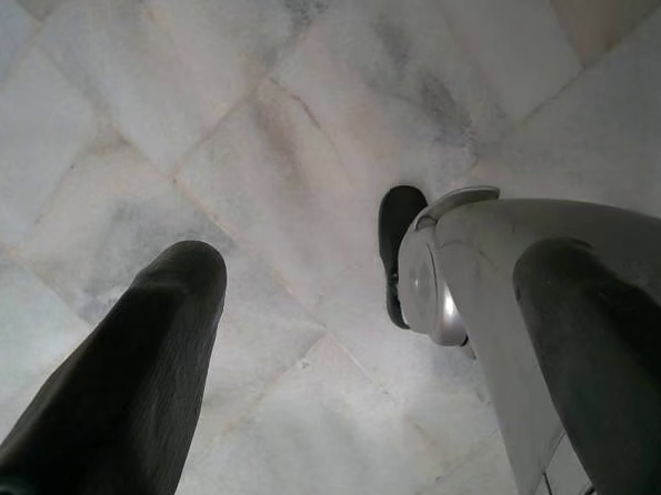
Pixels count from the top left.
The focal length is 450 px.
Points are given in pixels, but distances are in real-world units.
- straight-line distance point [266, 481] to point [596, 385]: 68 centimetres.
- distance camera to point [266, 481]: 66 centimetres.
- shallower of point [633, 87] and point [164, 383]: Point [164, 383].
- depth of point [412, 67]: 57 centimetres.
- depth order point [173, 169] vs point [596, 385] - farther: Point [173, 169].
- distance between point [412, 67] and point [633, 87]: 28 centimetres.
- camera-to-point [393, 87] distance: 58 centimetres.
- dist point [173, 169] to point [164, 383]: 59 centimetres.
